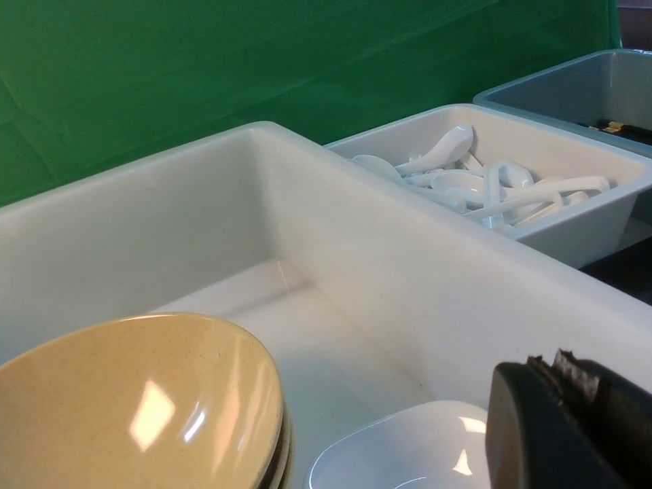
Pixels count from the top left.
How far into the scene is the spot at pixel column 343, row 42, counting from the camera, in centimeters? 64.9 cm.
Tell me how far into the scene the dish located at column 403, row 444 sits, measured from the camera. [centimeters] 35.1 cm.
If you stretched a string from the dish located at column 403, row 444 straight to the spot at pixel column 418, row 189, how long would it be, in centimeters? 33.0 cm.
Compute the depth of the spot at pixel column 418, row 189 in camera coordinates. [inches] 24.8 in.
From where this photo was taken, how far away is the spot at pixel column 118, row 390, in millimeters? 399 mm.
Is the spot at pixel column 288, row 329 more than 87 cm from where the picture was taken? No.
